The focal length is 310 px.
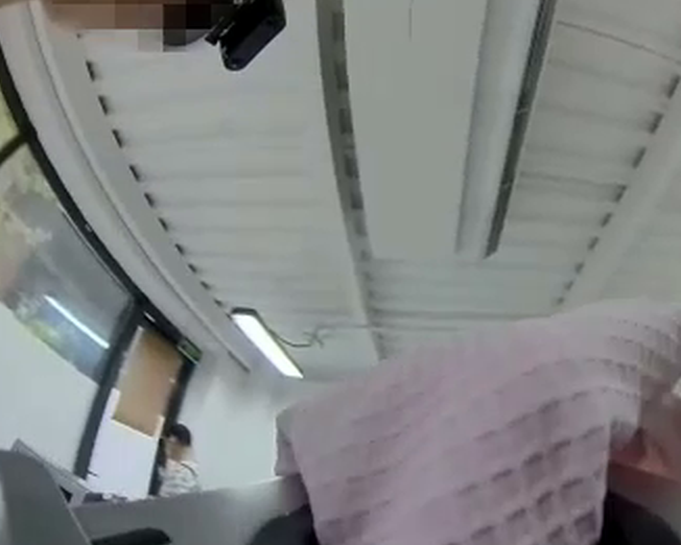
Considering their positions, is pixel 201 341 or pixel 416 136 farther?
pixel 201 341

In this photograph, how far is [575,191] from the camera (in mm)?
1509

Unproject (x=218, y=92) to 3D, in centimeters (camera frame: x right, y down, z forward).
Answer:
(-70.8, -93.3, 166.8)

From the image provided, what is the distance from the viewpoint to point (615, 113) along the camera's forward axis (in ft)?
3.60

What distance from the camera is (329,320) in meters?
3.14

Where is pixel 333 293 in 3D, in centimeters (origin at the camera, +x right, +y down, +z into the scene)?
(-6.5, 17.7, 278.9)

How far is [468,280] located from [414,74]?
1.70m

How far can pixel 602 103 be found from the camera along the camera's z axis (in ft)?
3.58

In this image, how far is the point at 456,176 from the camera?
1351mm

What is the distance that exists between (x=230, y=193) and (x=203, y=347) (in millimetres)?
2089

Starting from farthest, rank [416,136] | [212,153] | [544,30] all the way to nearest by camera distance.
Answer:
[212,153], [416,136], [544,30]

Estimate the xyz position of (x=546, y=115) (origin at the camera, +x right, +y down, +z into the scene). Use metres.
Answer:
(0.970, -0.834, 1.262)

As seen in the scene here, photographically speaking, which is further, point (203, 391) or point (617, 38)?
point (203, 391)

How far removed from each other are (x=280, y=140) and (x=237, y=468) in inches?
130.65

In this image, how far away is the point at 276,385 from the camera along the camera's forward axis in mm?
3989

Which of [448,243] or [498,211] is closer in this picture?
[498,211]

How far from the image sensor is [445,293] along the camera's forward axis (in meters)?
2.53

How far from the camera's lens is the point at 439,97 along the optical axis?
3.619 feet

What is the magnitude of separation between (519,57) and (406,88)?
0.44 metres

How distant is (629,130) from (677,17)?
65.5cm

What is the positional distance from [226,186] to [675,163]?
2708mm

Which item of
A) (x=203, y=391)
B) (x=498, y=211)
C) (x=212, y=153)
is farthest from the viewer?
(x=203, y=391)

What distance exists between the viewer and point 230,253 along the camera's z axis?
104.91 inches
